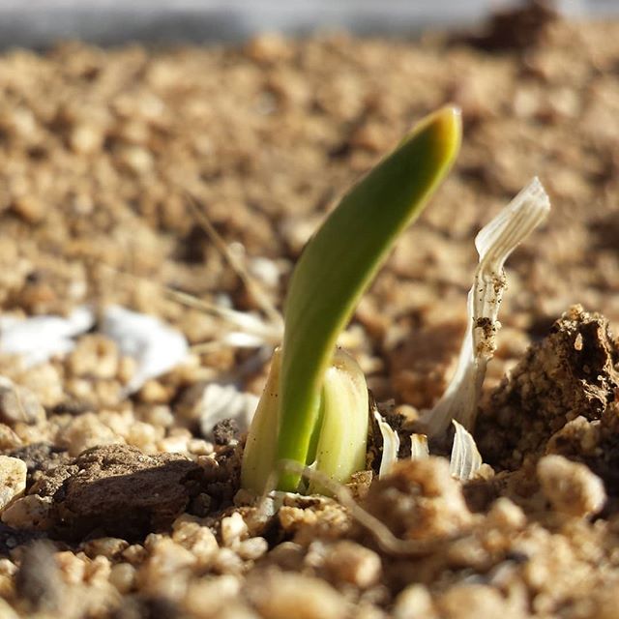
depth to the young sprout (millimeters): 132
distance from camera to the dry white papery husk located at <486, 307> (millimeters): 152
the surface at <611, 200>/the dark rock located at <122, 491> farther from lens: surface at <611, 200>
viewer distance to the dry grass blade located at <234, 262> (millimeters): 199
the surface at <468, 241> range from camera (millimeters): 238
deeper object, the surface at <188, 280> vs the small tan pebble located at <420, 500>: surface at <188, 280>
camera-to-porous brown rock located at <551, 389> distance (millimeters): 155
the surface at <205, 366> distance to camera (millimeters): 202
